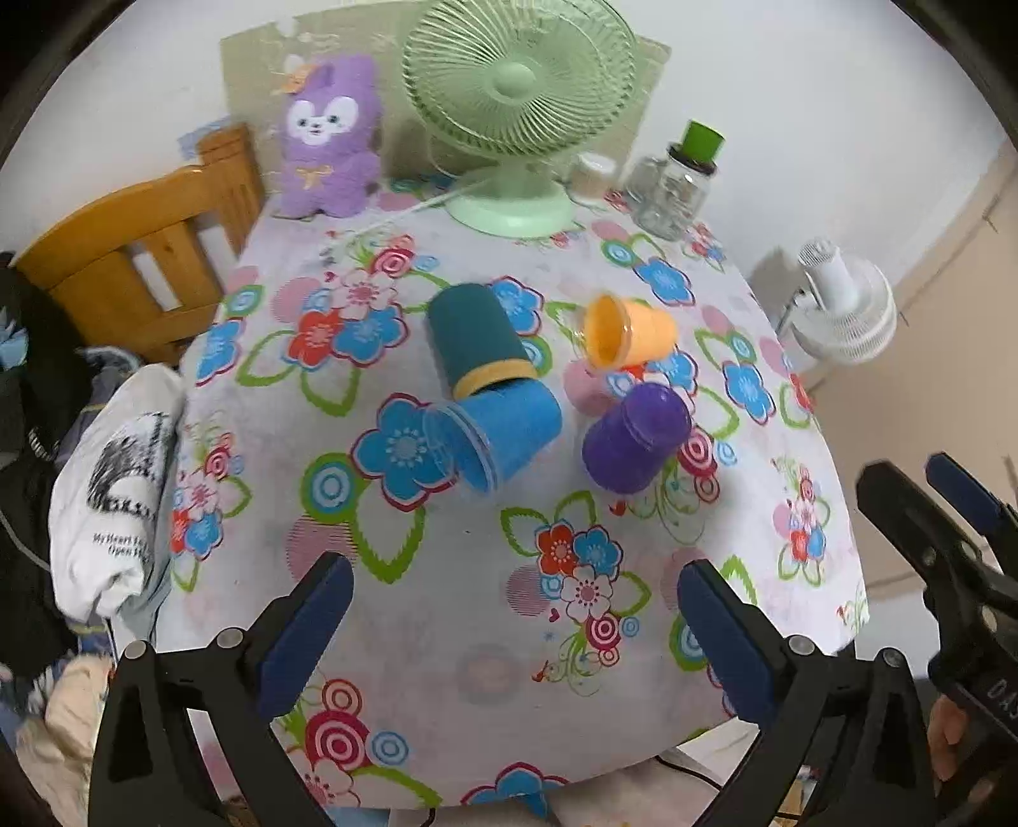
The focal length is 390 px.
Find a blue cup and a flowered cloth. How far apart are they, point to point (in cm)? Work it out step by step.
Blue cup: pixel (482, 437), depth ≈ 23.5 cm
Flowered cloth: pixel (514, 647), depth ≈ 25.1 cm
Gap in the image plane ≈ 14.9 cm
Depth gap = 25.1 − 23.5 = 1.6 cm
Total distance = √(gap in the image plane² + depth gap²) = √(14.9² + 1.6²) = 15.0 cm
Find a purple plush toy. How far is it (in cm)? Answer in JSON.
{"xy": [330, 165], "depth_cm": 33.7}
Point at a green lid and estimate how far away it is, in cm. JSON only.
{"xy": [701, 142], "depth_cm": 34.4}
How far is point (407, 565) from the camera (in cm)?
26.3
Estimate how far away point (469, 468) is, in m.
0.291
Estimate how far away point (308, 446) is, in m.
0.285
